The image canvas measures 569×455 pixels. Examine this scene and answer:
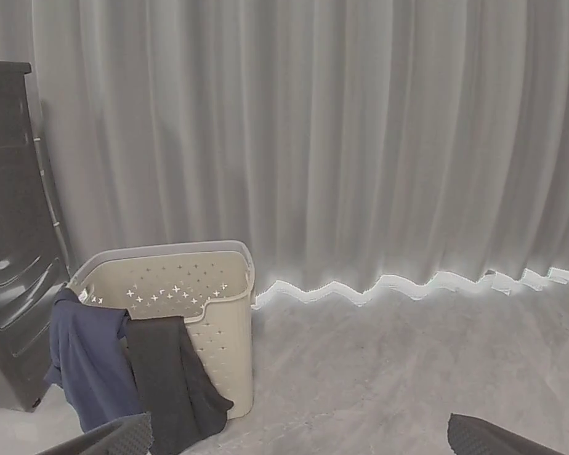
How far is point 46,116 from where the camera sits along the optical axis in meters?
0.834

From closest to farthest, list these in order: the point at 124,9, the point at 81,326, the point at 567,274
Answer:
the point at 81,326 → the point at 124,9 → the point at 567,274

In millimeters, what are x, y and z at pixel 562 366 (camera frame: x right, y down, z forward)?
(864, 413, 728)

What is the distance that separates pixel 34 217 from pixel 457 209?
133.1 centimetres

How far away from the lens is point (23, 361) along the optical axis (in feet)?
2.059

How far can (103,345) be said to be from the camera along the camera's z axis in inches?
18.58

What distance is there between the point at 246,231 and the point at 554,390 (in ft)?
3.447

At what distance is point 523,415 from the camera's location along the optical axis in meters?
0.601

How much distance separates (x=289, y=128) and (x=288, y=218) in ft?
0.943

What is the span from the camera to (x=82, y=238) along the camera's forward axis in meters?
1.010

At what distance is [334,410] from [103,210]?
0.977m

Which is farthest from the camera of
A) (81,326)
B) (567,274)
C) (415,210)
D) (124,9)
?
(567,274)

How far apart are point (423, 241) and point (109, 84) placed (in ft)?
3.720

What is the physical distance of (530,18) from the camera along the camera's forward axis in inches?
30.47

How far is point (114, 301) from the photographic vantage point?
0.728m

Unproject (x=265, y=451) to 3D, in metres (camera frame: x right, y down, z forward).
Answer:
(-0.043, 0.478, 0.586)

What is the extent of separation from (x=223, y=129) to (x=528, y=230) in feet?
3.863

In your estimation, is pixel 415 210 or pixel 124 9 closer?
pixel 124 9

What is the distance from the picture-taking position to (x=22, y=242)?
681 mm

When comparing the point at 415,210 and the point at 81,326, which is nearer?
the point at 81,326

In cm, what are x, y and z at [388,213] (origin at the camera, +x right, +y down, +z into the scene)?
(34.1, -4.8, 102.6)

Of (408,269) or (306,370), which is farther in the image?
(408,269)

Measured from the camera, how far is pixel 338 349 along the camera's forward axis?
2.905ft
